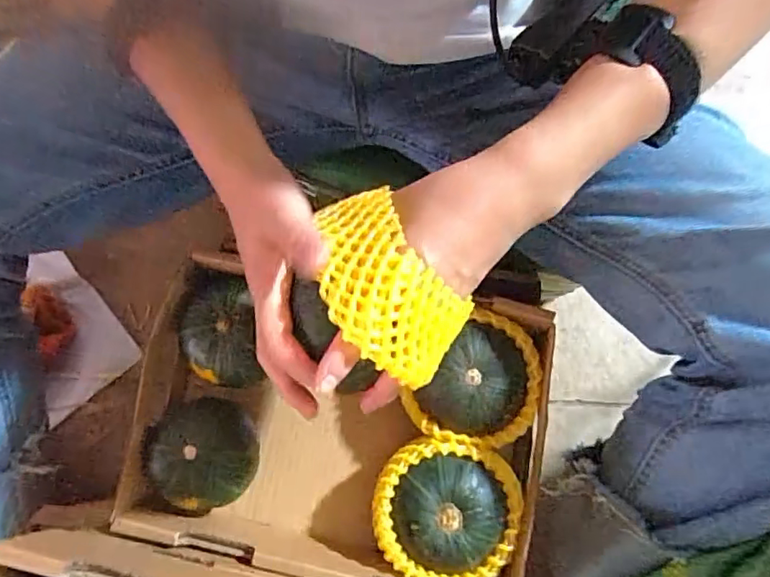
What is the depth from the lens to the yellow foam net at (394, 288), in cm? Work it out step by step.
Opposite edges: (315, 214), (433, 377)
True span across the line of sight: about 11.5 cm
Span in the image = sqrt((433 - 315)^2 + (377 - 214)^2) = 201 px
Focal length: about 560 px
Distance from the camera = focal length * true span / span in the image = 560 * 11.5 / 201 = 32.0 cm
